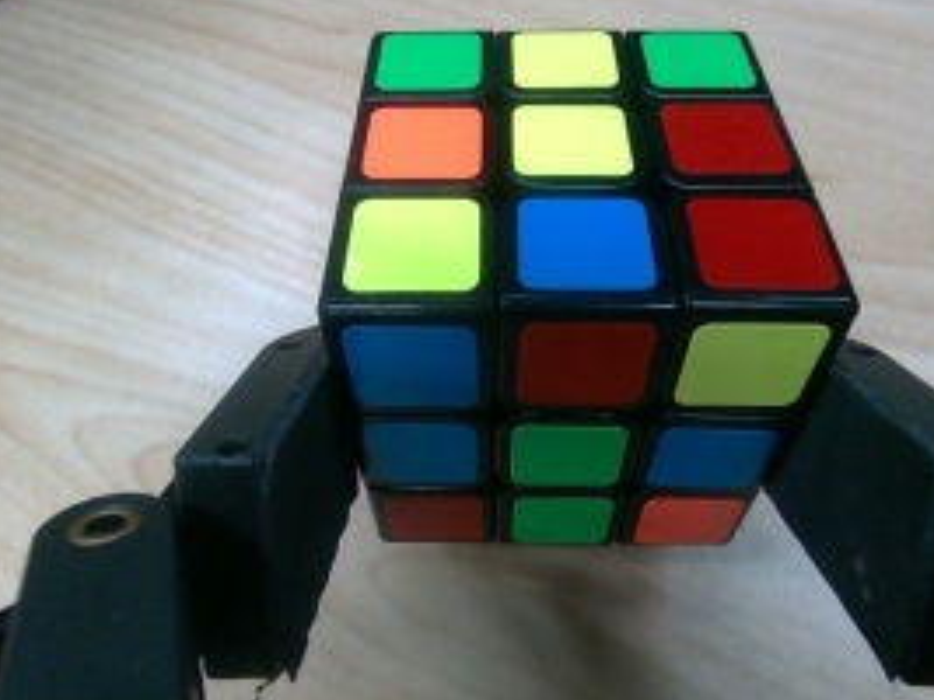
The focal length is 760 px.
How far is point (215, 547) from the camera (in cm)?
6.7
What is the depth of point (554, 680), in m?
0.126
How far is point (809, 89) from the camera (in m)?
0.203
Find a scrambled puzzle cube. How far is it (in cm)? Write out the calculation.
Location: (589, 306)
Opposite edges: (323, 288), (851, 288)
Apparent span = 851 − 323 = 528 px
Real span ≈ 5.0 cm
Distance = focal length × real span ÷ apparent span = 760 × 5.0 ÷ 528 = 7.2 cm
